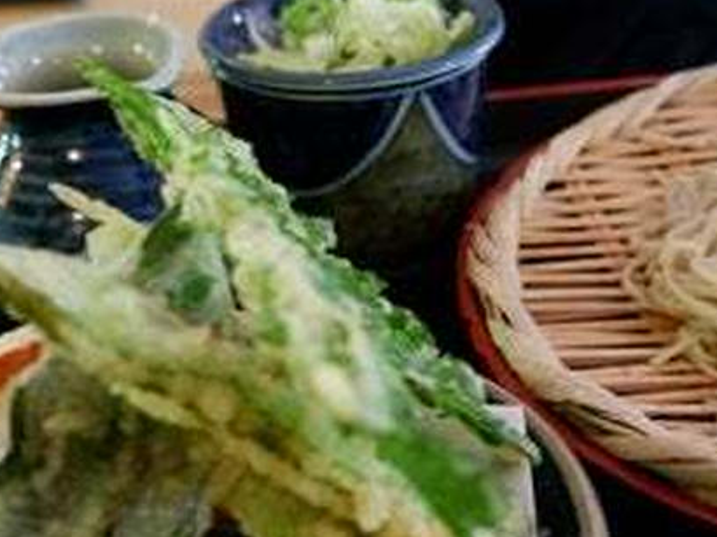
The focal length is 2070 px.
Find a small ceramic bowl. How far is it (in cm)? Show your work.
Location: (361, 126)
Edge pixels: (203, 28), (469, 193)
Size in the image = √((469 − 203)² + (193 − 28)²) = 313 px
True size ≈ 9.5 cm
Distance = focal length × true size / size in the image = 2070 × 9.5 / 313 = 62.8 cm
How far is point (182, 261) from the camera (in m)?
0.481
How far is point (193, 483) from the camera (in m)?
0.481
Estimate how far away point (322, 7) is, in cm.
65.0
